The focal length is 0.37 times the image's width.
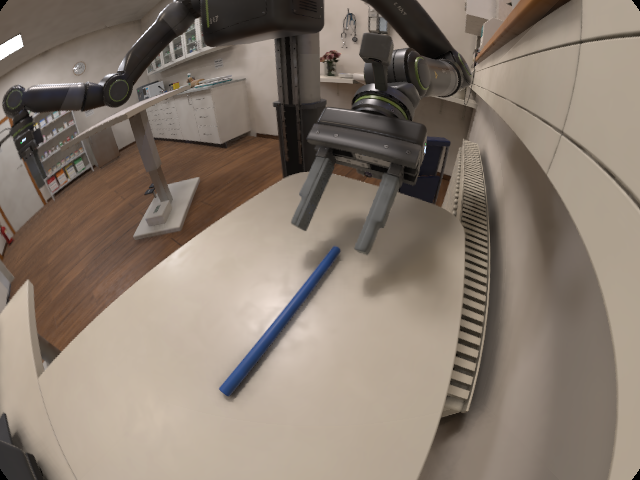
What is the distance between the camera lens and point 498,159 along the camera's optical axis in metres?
0.56

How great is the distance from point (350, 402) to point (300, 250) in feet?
0.53

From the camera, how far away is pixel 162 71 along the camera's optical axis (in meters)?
3.23

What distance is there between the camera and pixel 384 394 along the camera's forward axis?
0.14 metres

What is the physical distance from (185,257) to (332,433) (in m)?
0.24

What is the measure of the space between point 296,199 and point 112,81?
22.78 inches

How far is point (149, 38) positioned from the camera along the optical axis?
0.34 m

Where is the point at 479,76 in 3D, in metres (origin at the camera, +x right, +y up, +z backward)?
(0.750, 0.769, -0.748)

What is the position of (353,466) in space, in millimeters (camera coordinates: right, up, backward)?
(22, -151, -106)

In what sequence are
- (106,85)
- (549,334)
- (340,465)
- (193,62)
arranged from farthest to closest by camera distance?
(193,62) > (106,85) > (549,334) > (340,465)

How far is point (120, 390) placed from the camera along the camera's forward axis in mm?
127

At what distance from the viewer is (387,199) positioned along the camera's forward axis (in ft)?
0.65

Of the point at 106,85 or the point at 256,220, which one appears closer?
the point at 256,220

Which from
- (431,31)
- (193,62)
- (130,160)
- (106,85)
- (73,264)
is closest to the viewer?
(431,31)

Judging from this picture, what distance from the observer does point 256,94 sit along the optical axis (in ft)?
8.86

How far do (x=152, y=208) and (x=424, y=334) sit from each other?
213.5cm

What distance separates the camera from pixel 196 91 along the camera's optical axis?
2.38 meters

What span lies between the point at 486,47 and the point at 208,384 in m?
0.96

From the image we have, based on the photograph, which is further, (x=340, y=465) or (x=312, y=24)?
(x=312, y=24)

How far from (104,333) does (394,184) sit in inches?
13.14

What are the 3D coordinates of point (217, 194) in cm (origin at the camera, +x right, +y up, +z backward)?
(-93.6, 41.6, -200.4)

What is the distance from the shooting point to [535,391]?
0.12 m

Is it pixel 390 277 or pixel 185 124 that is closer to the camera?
pixel 390 277
